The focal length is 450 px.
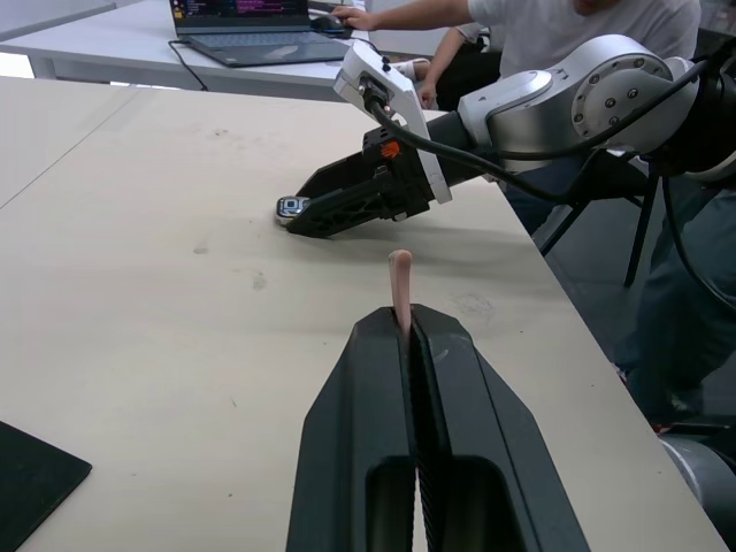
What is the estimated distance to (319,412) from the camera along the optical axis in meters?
0.069

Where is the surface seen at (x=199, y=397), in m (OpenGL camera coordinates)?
(-0.078, -0.056, -0.208)

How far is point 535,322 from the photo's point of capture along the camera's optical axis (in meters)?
0.280

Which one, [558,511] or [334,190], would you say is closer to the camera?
[558,511]

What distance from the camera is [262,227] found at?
1.088ft

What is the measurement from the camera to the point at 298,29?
1.071 metres

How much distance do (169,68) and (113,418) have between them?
2.613ft

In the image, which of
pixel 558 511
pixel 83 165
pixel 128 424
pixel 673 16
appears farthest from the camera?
pixel 673 16

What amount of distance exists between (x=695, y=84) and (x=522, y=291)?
0.160 meters

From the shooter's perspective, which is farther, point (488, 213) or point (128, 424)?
point (488, 213)

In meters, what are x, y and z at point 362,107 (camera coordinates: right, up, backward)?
(-0.003, 0.108, -0.289)

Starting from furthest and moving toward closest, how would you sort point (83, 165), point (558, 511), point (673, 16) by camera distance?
point (673, 16), point (83, 165), point (558, 511)

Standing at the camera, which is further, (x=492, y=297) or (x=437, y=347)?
(x=492, y=297)

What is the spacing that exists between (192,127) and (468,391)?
491 millimetres

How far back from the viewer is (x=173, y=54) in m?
0.852

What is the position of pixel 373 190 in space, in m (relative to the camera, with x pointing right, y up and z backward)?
(0.004, 0.058, -0.305)

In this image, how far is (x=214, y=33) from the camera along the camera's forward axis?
0.953 m

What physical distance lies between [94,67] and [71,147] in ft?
1.827

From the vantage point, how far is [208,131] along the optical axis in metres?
0.477

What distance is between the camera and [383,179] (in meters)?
0.302

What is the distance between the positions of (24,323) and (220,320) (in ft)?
0.323

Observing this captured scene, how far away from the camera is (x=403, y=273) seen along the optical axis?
0.293ft

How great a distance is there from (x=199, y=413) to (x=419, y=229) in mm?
215
